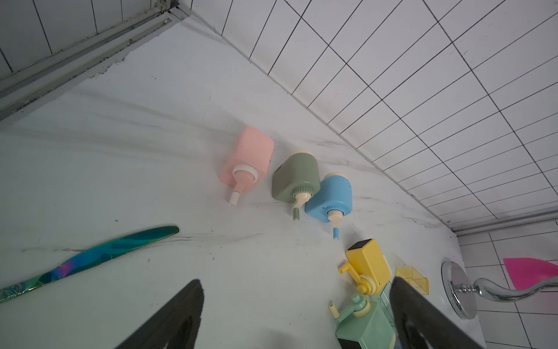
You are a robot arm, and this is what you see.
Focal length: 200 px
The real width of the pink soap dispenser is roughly 6 cm.
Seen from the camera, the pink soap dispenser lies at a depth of 26 cm.
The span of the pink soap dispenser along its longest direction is 10 cm.
